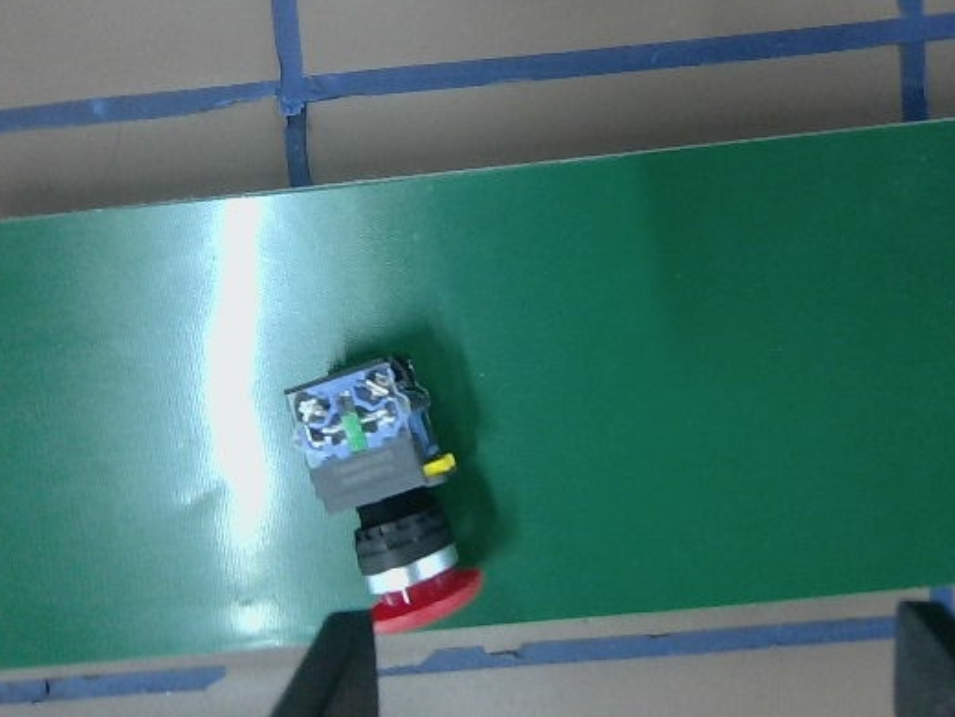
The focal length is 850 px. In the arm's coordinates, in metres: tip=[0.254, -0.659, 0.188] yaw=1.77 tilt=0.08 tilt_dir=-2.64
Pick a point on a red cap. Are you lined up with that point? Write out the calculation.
Red cap: at (429, 600)
Spot straight below the gripper: (613, 480)
Gap right in the image ≈ -0.058 m
Gap up in the image ≈ -0.034 m
Image right, in the arm's axes = (cos(yaw), sin(yaw)) = (cos(1.77), sin(1.77)) = (-0.198, 0.980)
Image up, in the arm's axes = (-sin(yaw), cos(yaw)) = (-0.980, -0.198)
Move = gap right * image right + gap up * image up = -0.058 * (-0.198, 0.980) + (-0.034) * (-0.980, -0.198) = (0.045, -0.050) m
New position = tip + move = (0.254, -0.659) + (0.045, -0.050) = (0.299, -0.709) m
Length of the move = sqrt(0.045^2 + (-0.050)^2) = 0.067 m
Lined up (within 0.02 m)? 0.067 >= 0.02, so no
